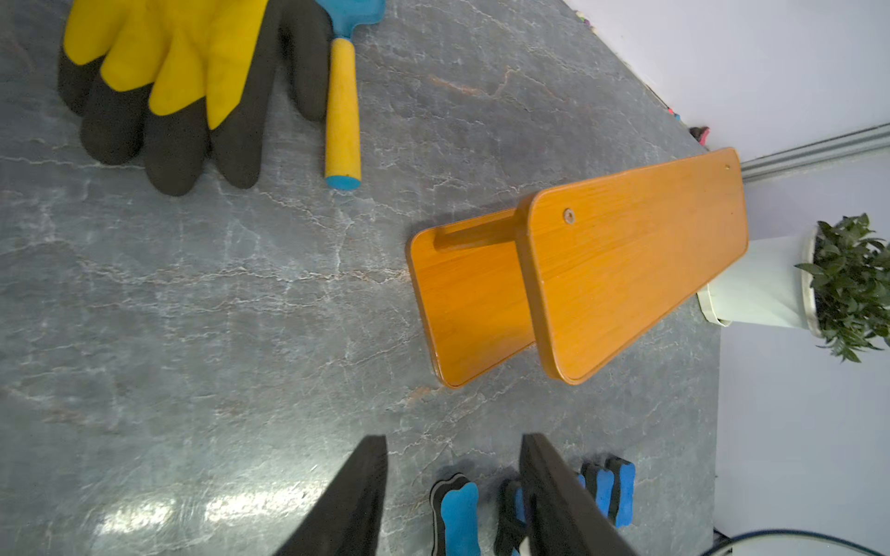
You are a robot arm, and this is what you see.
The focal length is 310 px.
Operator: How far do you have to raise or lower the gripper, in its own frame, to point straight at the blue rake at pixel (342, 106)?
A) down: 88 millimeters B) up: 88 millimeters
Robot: B) up: 88 millimeters
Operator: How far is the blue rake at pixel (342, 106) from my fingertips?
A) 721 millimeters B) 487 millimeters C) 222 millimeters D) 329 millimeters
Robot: C) 222 millimeters
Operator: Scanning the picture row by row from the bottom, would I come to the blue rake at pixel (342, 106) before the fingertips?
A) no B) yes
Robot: A) no
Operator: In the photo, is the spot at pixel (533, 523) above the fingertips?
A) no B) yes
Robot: A) no
